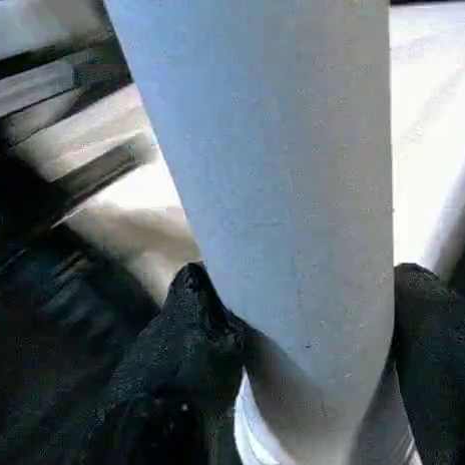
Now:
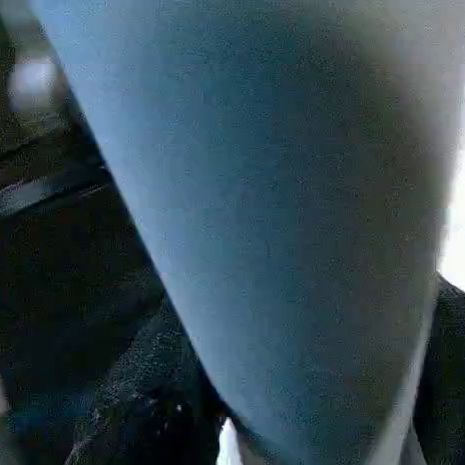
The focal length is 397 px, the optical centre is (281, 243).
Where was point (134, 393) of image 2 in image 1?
on the gripper
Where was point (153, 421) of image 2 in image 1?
on the gripper
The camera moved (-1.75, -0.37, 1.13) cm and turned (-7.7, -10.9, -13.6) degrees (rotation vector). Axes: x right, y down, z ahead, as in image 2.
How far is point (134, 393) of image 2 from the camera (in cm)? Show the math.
In image 1: it moves with the camera, so can't triangulate
Depth ≈ 6.3 cm
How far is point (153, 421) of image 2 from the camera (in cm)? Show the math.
In image 1: it moves with the camera, so can't triangulate
Depth ≈ 6.1 cm
